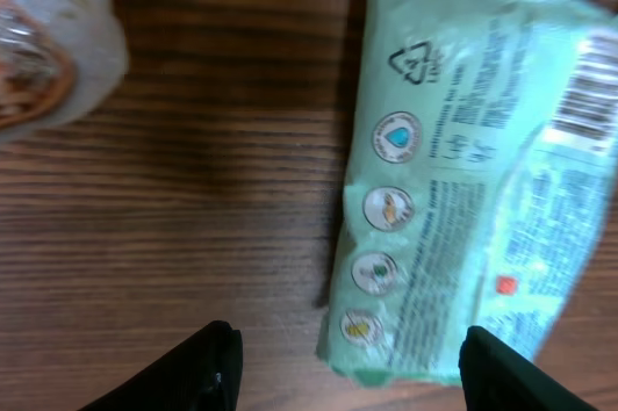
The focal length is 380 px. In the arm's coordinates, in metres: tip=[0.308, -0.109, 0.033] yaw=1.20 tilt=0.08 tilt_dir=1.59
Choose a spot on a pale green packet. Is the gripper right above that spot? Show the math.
Pale green packet: at (511, 85)
Spot straight below the gripper: (341, 304)
Offset right in the picture ~ 0.041 m
Offset up in the picture ~ 0.060 m
Picture right, in the arm's axes = (cos(yaw), sin(yaw)) = (cos(1.20), sin(1.20)) = (0.362, 0.932)
Picture up, in the arm's axes = (-sin(yaw), cos(yaw)) = (-0.932, 0.362)
Move = offset right * picture right + offset up * picture up = 0.041 * (0.362, 0.932) + 0.060 * (-0.932, 0.362) = (-0.041, 0.060) m
New position = tip + move = (0.308, -0.109) + (-0.041, 0.060) = (0.267, -0.049) m
Length of the move = sqrt((-0.041)**2 + 0.060**2) = 0.073 m
Lined up (within 0.02 m)? 0.073 >= 0.02, so no
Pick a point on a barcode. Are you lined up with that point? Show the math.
Barcode: at (586, 123)
Spot straight below the gripper: (341, 304)
Offset right in the picture ~ 0.062 m
Offset up in the picture ~ 0.051 m
Picture right, in the arm's axes = (cos(yaw), sin(yaw)) = (cos(1.20), sin(1.20)) = (0.362, 0.932)
Picture up, in the arm's axes = (-sin(yaw), cos(yaw)) = (-0.932, 0.362)
Move = offset right * picture right + offset up * picture up = 0.062 * (0.362, 0.932) + 0.051 * (-0.932, 0.362) = (-0.025, 0.076) m
New position = tip + move = (0.308, -0.109) + (-0.025, 0.076) = (0.283, -0.033) m
Length of the move = sqrt((-0.025)**2 + 0.076**2) = 0.080 m
Lined up (within 0.02 m)? 0.080 >= 0.02, so no
